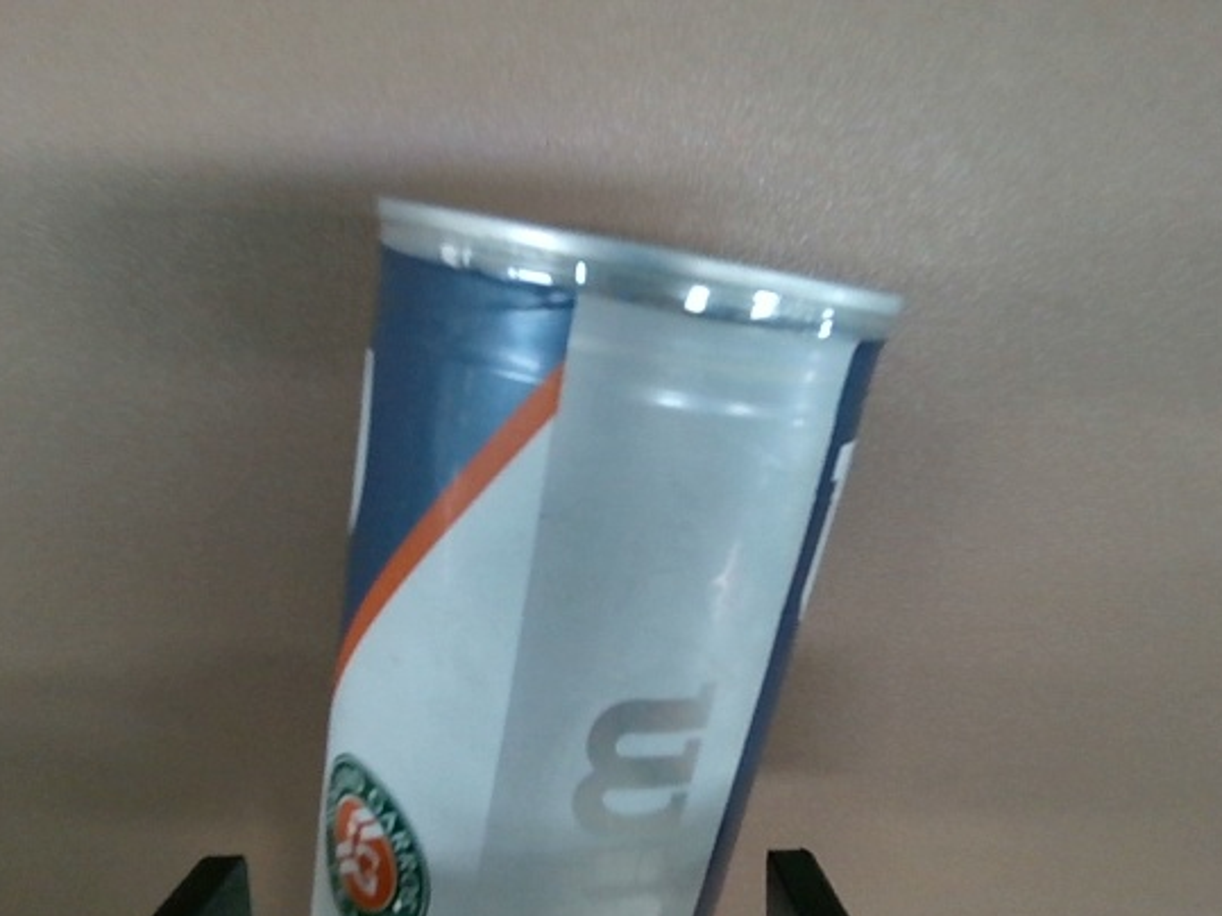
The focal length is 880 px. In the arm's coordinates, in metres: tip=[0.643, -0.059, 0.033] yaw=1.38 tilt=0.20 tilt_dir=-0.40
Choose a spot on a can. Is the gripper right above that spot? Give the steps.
Can: at (611, 425)
Going straight down, the gripper lands at: (509, 867)
Gap right in the image ≈ 0.018 m
Gap up in the image ≈ 0.089 m
Image right, in the arm's axes = (cos(yaw), sin(yaw)) = (cos(1.38), sin(1.38)) = (0.190, 0.982)
Image up, in the arm's axes = (-sin(yaw), cos(yaw)) = (-0.982, 0.190)
Move = gap right × image right + gap up × image up = 0.018 × (0.190, 0.982) + 0.089 × (-0.982, 0.190) = (-0.084, 0.035) m
New position = tip + move = (0.643, -0.059) + (-0.084, 0.035) = (0.559, -0.024) m
Length of the move = √((-0.084)² + 0.035²) = 0.091 m
Lined up (within 0.02 m)? 0.091 ≥ 0.02, so no
